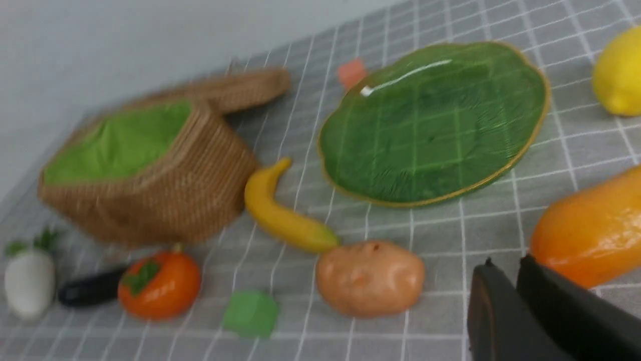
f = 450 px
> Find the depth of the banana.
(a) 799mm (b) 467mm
b
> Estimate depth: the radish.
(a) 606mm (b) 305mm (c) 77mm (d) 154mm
a
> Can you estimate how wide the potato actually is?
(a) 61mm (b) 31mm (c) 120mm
a
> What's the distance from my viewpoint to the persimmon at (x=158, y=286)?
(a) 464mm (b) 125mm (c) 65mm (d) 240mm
a
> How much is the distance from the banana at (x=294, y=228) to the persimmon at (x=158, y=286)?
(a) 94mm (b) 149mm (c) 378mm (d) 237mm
b
